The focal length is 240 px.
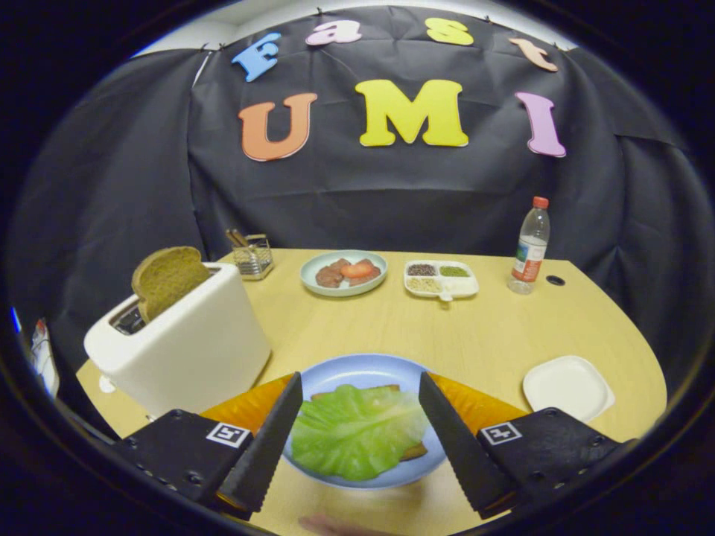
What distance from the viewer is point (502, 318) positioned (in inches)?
14.96

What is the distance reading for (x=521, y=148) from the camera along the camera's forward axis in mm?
567

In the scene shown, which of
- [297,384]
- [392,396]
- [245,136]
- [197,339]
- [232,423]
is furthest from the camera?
[245,136]

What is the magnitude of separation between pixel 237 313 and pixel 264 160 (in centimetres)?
75.9

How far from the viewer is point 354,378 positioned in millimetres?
276

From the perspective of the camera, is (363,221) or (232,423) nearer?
(232,423)

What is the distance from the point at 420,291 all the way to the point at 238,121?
3.248 feet

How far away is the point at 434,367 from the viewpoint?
295 mm

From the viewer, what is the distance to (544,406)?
17.6cm

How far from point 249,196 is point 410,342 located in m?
0.82

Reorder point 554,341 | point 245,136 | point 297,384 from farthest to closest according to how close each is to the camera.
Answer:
1. point 245,136
2. point 554,341
3. point 297,384

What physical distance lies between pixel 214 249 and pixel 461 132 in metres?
1.11

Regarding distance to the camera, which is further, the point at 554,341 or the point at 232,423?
the point at 554,341

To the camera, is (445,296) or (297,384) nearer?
(297,384)

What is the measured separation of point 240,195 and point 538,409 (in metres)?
1.08

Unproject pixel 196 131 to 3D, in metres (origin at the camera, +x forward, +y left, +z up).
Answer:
(0.675, 0.703, 0.679)

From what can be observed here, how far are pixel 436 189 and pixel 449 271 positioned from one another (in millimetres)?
354

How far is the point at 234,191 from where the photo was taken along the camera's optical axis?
0.82 meters

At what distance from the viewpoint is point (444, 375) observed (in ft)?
0.91

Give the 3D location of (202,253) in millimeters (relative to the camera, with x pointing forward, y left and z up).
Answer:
(917, 702, 79)

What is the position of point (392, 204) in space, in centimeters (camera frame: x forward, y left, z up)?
(77.2, -11.4, 24.4)

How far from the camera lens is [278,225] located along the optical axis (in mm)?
859

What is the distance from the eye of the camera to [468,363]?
0.29m
